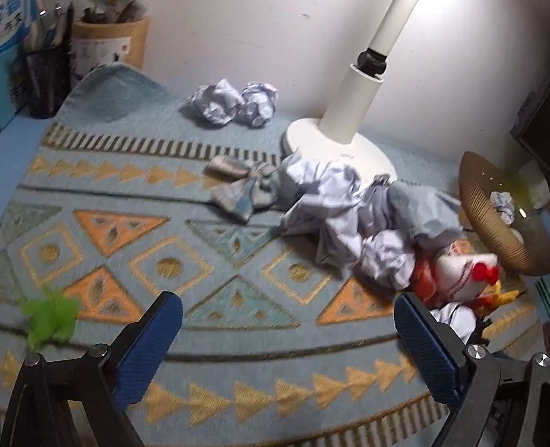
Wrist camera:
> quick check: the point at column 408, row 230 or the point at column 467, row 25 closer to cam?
the point at column 408, row 230
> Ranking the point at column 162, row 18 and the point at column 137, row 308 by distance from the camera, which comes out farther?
the point at column 162, row 18
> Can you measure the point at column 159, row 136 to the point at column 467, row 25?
480 mm
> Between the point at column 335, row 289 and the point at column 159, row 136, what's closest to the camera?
the point at column 335, row 289
